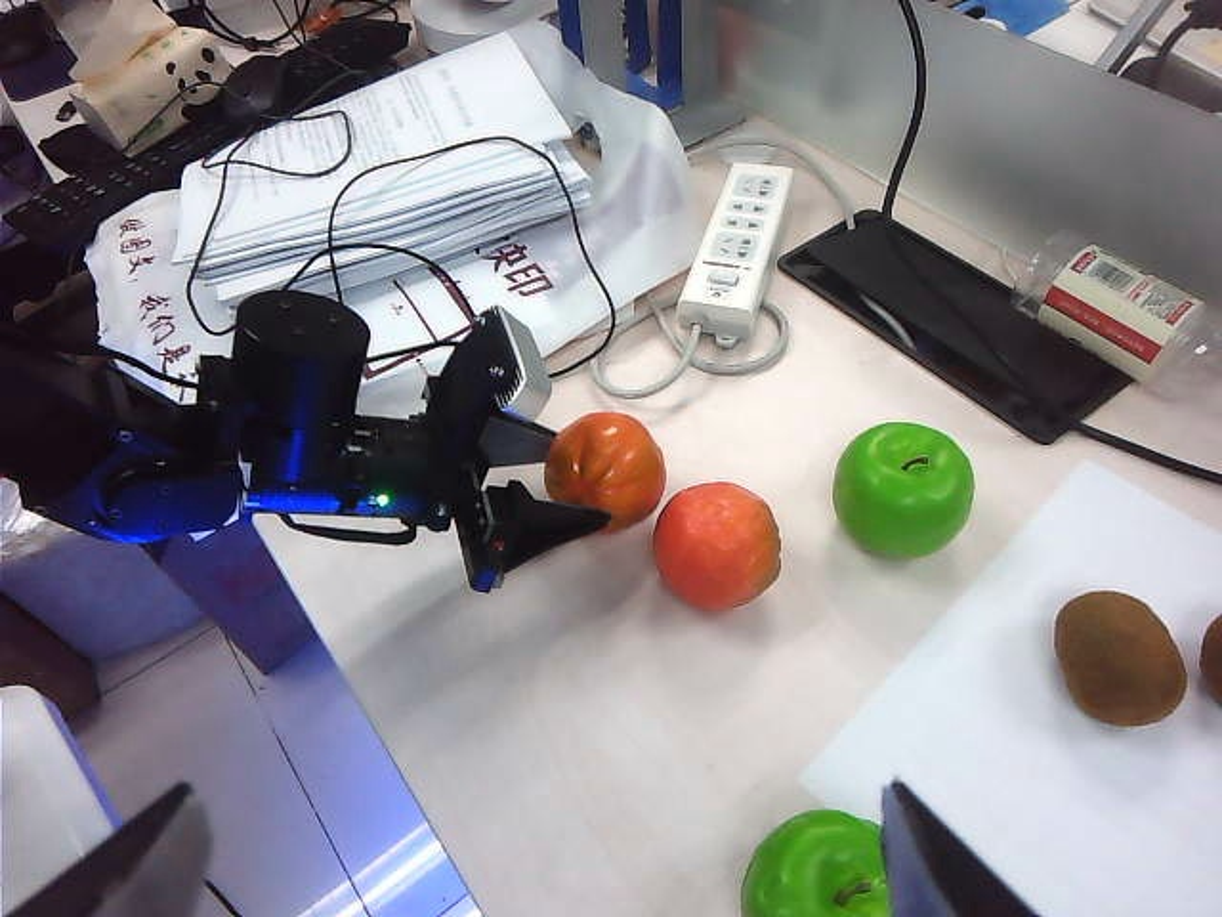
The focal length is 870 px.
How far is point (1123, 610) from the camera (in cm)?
45.8
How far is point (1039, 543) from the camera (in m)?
0.543
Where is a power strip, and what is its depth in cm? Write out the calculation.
Location: (728, 281)
Edges: (703, 240), (772, 263)
Apparent size = sqrt((772 - 703)^2 + (263 - 240)^2) = 73 px
True size ≈ 5.9 cm
Depth = focal length * true size / apparent size = 870 * 5.9 / 73 = 70.3 cm
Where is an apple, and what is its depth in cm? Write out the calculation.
Location: (905, 482)
Edges: (833, 490), (972, 490)
Apparent size = 972 - 833 = 139 px
True size ≈ 7.8 cm
Depth = focal length * true size / apparent size = 870 * 7.8 / 139 = 48.8 cm
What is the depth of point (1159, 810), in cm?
44.0
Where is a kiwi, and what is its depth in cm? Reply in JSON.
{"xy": [1117, 654], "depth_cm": 44.5}
